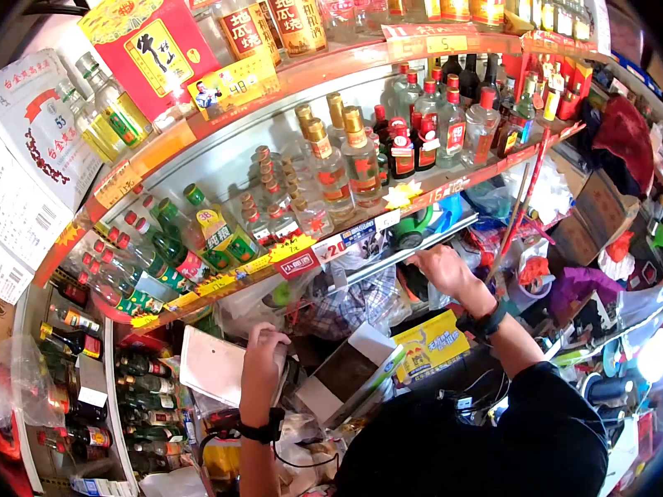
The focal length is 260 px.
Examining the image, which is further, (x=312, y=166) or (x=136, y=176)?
(x=312, y=166)

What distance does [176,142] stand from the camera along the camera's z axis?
0.898ft

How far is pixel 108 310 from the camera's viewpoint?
2.464 ft

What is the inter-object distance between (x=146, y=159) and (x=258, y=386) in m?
0.397

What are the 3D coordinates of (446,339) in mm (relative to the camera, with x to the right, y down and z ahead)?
(637, 498, 1243)

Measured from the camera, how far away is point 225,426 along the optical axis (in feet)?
2.495

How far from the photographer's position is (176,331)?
1083 mm

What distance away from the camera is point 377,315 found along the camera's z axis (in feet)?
3.375

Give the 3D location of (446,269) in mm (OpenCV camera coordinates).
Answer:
(204, 37, 420)

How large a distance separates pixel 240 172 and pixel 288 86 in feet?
1.660

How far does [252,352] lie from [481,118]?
2.365ft

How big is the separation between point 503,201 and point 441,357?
856 millimetres

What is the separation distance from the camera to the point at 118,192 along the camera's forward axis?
28.4 centimetres

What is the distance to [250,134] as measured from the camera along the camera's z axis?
64.0 centimetres

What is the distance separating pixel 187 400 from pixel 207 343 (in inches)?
16.12

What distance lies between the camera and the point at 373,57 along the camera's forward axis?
277mm

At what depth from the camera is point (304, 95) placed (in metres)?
0.601

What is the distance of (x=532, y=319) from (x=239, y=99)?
1.733 m

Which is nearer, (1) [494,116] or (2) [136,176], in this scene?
(2) [136,176]

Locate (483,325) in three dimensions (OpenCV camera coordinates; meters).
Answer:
(0.270, 0.133, 0.379)
